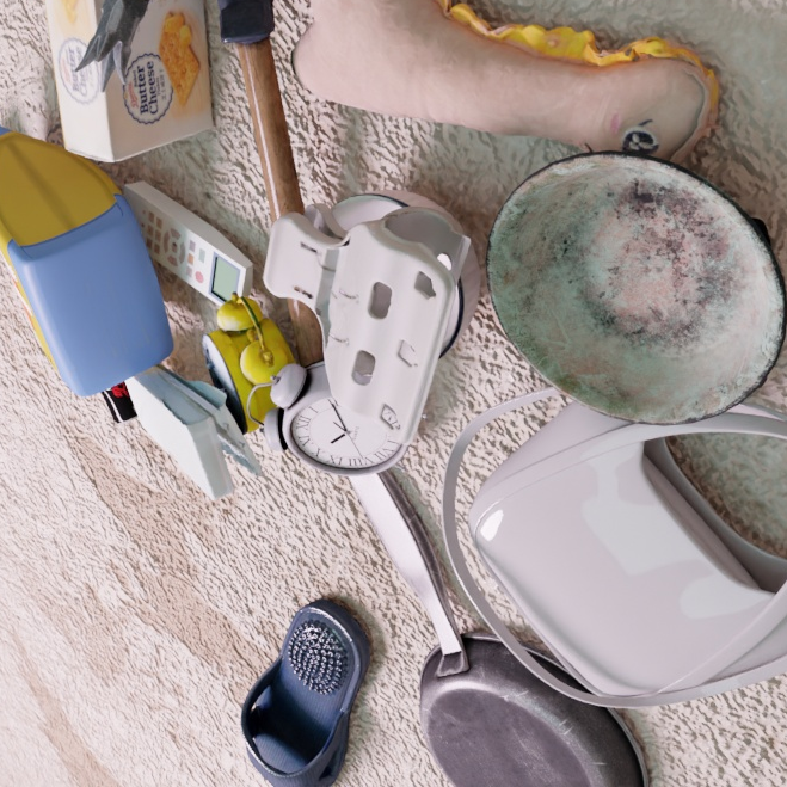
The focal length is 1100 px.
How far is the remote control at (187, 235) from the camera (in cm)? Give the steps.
Edges: (122, 194), (250, 288)
Real span across the line of sight ~ 12.6 cm
Apparent span = sqrt((250 - 122)**2 + (288 - 194)**2) = 159 px
Depth = focal length * real span / apparent span = 1100 * 12.6 / 159 = 87.2 cm
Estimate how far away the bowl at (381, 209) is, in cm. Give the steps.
Edges: (342, 200), (457, 340)
Real span across the line of sight ~ 11.7 cm
Apparent span = sqrt((457 - 342)**2 + (340 - 200)**2) = 181 px
Depth = focal length * real span / apparent span = 1100 * 11.7 / 181 = 71.1 cm
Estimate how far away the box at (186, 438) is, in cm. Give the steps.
Edges: (148, 369), (231, 492)
Real span across the line of sight ~ 11.9 cm
Apparent span = sqrt((231 - 148)**2 + (492 - 369)**2) = 148 px
Depth = focal length * real span / apparent span = 1100 * 11.9 / 148 = 88.4 cm
